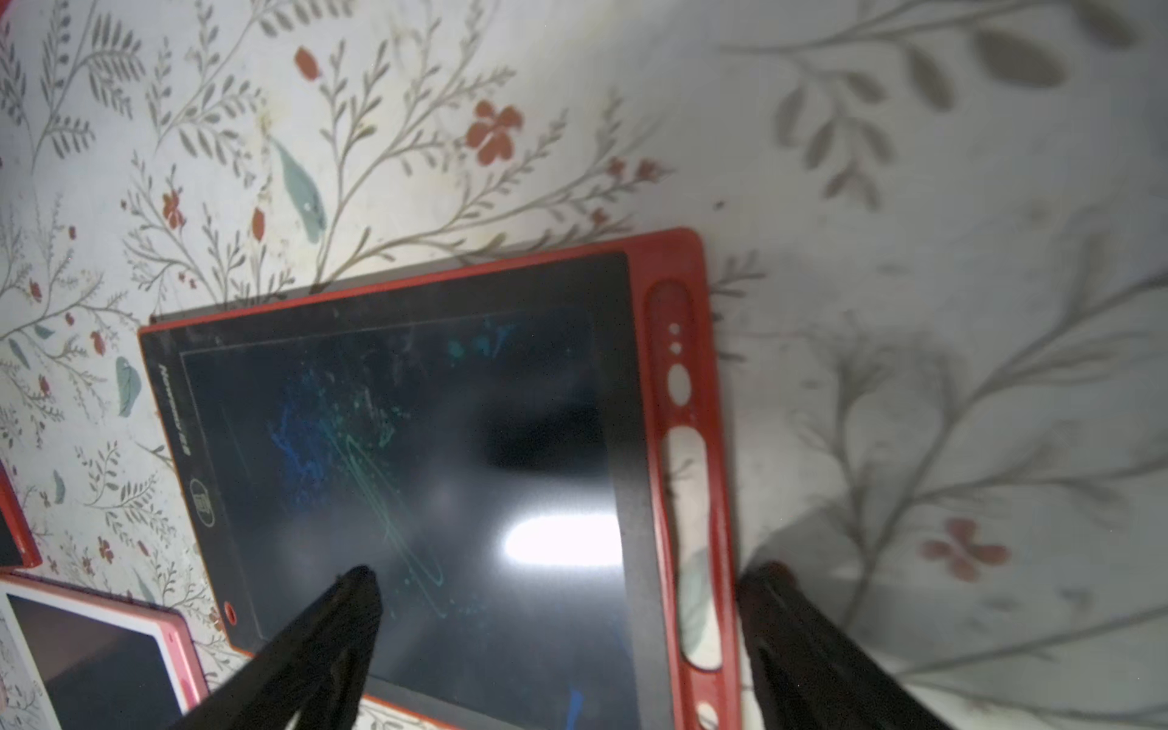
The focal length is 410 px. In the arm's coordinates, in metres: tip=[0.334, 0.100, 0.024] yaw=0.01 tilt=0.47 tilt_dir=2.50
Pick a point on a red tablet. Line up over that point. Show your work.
Red tablet: pixel (448, 429)
Spot straight below the gripper: (588, 556)
Offset right in the picture ≈ -0.043 m
Offset up in the picture ≈ 0.026 m
Picture right, in the arm's axes = (cos(yaw), sin(yaw)) = (cos(0.01), sin(0.01)) = (1.000, 0.010)
Picture up, in the arm's axes = (-sin(yaw), cos(yaw)) = (-0.010, 1.000)
Move = offset right × picture right + offset up × picture up = -0.043 × (1.000, 0.010) + 0.026 × (-0.010, 1.000) = (-0.043, 0.026) m
New position = tip + move = (0.334, 0.100) + (-0.043, 0.026) = (0.291, 0.126) m
Distance to move = √((-0.043)² + 0.026²) = 0.050 m
Lined up already (within 0.02 m)? 0.050 ≥ 0.02, so no
